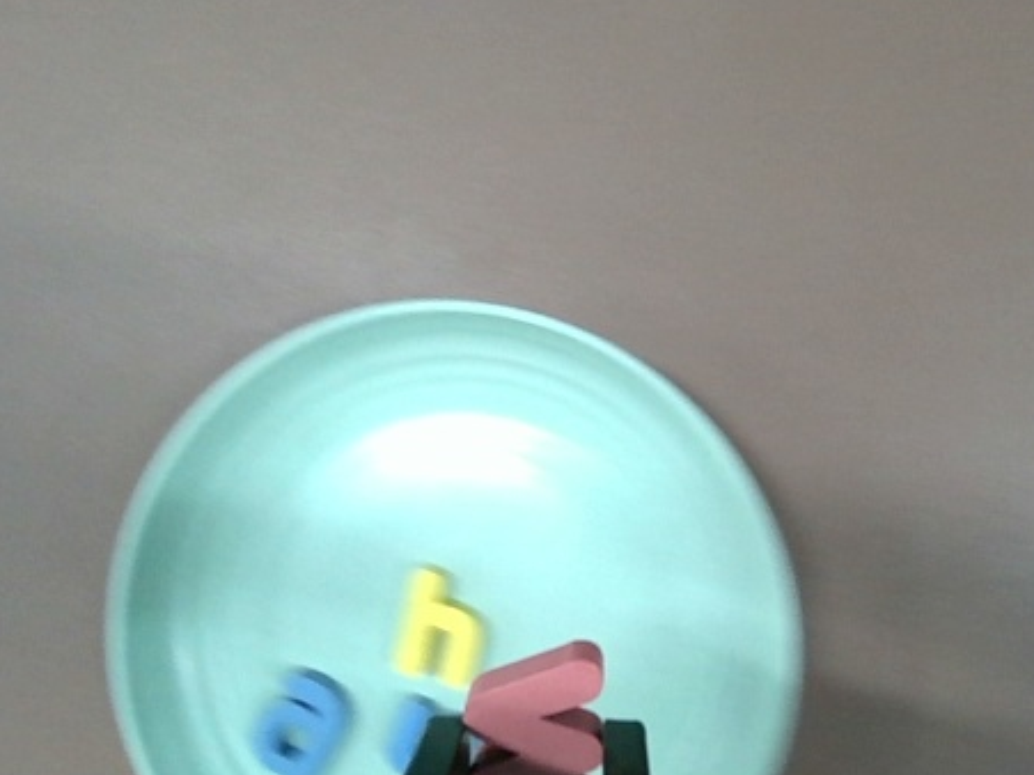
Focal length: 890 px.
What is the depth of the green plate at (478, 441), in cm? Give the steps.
Actual size ≈ 19.6 cm
Edges: (111, 593), (787, 557)
Apparent size = √((787 - 111)² + (593 - 557)²) = 677 px
Depth = focal length × actual size / apparent size = 890 × 19.6 / 677 = 25.8 cm
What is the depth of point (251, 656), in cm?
28.0
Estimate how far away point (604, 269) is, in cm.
27.2
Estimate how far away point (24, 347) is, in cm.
28.9
